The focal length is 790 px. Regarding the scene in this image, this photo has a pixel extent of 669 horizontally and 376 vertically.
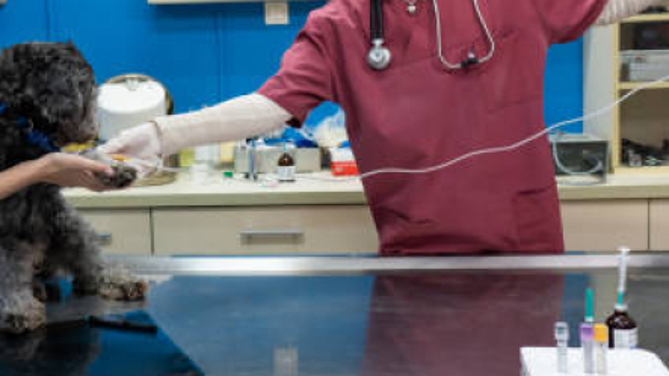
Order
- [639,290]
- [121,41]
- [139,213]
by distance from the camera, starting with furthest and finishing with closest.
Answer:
1. [121,41]
2. [139,213]
3. [639,290]

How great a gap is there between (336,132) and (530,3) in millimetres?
1569

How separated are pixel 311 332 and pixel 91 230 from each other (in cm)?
47

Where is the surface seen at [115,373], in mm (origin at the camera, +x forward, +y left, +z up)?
(1121, 312, -264)

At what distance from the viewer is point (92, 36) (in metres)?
3.27

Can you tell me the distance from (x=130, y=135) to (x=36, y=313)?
14.5 inches

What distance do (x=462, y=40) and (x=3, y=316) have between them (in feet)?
3.34

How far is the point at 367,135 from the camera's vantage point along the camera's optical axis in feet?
5.42

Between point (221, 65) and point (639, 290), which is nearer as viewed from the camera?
point (639, 290)

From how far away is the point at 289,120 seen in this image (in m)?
1.61

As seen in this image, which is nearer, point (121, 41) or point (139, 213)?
point (139, 213)

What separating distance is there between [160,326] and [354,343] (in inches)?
12.8

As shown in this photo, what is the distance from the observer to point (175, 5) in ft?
10.6

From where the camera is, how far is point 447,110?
1.63 metres

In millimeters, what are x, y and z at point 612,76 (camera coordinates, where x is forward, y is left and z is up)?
(3014, -1005, 413)

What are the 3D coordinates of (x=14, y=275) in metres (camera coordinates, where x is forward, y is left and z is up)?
(1.32, 0.55, -0.15)

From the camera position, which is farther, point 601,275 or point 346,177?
point 346,177

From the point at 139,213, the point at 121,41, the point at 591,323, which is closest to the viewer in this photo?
the point at 591,323

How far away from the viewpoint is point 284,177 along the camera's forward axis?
9.28 feet

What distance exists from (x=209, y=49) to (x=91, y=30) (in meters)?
0.51

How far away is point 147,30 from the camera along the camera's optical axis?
3270 millimetres

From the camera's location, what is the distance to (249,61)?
3320mm

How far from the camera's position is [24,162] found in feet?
4.08
